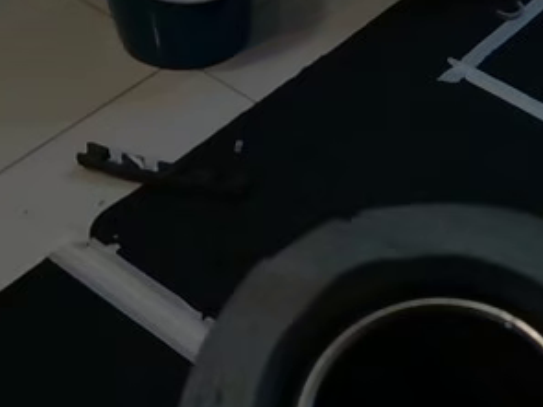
A string stretched from the surface at (396,150) to the surface at (172,214) would measure 13.7 inches.
The z-distance from the camera to the surface at (254,0) is 56.2 inches.
In camera coordinates, the surface at (427,120) has a depth of 46.2 inches.
Along the camera's viewing axis, the surface at (172,214) is 41.9 inches out.
